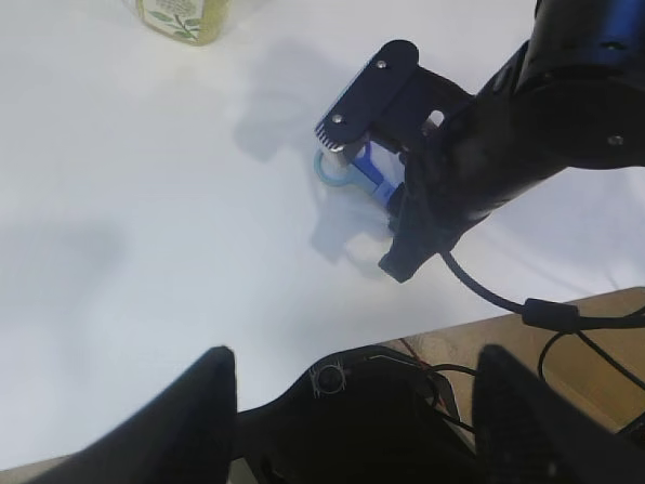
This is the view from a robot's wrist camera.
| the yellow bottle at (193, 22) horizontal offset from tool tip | left by 11.0 cm |
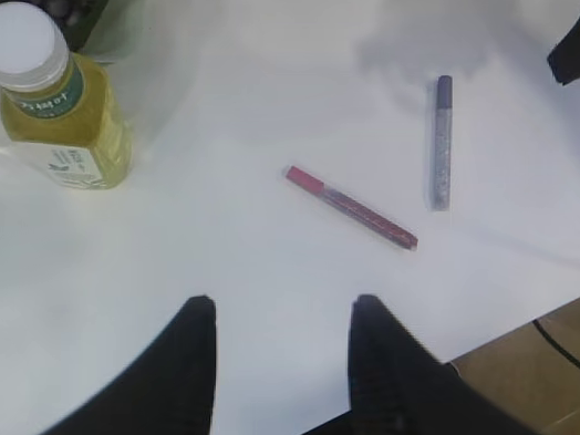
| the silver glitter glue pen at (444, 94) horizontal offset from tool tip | right by 15.5 cm |
